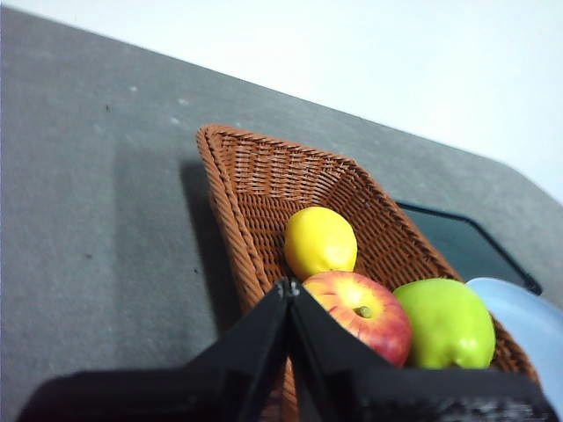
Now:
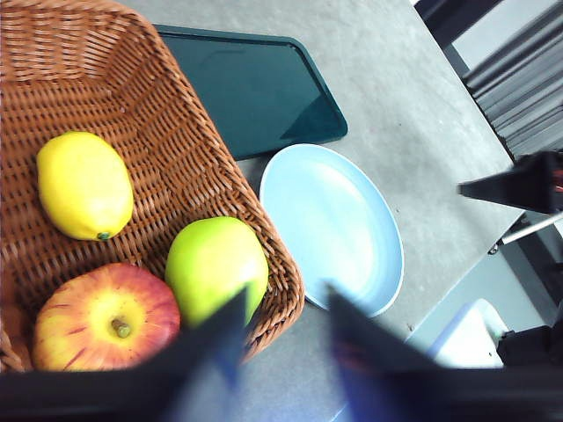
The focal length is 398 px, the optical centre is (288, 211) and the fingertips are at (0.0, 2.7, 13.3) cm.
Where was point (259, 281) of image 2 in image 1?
[489, 332]
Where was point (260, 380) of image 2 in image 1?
out of view
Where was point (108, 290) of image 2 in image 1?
[351, 281]
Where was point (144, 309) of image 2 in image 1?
[382, 303]
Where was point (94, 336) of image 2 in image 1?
[343, 302]
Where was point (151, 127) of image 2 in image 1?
[360, 235]
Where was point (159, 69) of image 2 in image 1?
[369, 194]
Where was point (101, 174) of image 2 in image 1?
[337, 228]
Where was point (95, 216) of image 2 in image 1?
[329, 255]
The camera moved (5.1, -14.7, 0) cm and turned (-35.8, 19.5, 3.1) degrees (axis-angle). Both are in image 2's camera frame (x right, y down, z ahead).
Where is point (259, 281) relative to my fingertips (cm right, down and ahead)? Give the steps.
In image 1: (489, 332)
Lens distortion: small
Without the rotation = (489, 332) rotated by (35.8, -19.5, -3.1) degrees = (336, 66)
Parallax in y = 66 - 281 = -215 px
Pixels from centre = 66 - 211 = -145 px
Depth = (focal length · move down - pixels from centre · move ahead) / parallax = (398 · (-14.7) - (-145) · 0) / (-215) = (-5850.6 - 0) / (-215) = -5850.6 / (-215) = 27.2 cm
Right of the camera = (x - centre x) · depth / focal length = (259 - 288) · 27.2 / 398 = -2.0 cm
Down from the camera = (y - centre y) · depth / focal length = (281 - 211) · 27.2 / 398 = 4.8 cm
From the fingertips = (right, down, depth) - fingertips = (-2.0, 4.8, 27.2) - (0.0, 2.7, 13.3) = (-2.0, 2.1, 13.9) cm
If I closed now, would that point be between the fingertips? no
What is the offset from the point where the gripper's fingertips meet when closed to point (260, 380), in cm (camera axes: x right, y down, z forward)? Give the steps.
In image 1: out of view, so can't triangulate
Depth ≈ 32.7 cm
Right of the camera = (x - centre x) · depth / focal length = (260 - 288) · 32.7 / 398 = -2.3 cm
Down from the camera = (y - centre y) · depth / focal length = (380 - 211) · 32.7 / 398 = 13.9 cm
From the fingertips = (right, down, depth) - fingertips = (-2.3, 13.9, 32.7) - (0.0, 2.7, 13.3) = (-2.3, 11.2, 19.4) cm
If I closed now, would that point be between the fingertips? no
